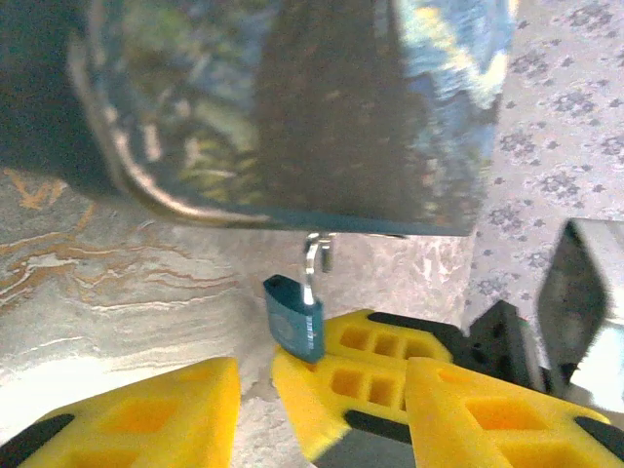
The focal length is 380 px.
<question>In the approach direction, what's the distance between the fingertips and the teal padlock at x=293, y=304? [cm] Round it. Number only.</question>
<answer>4</answer>
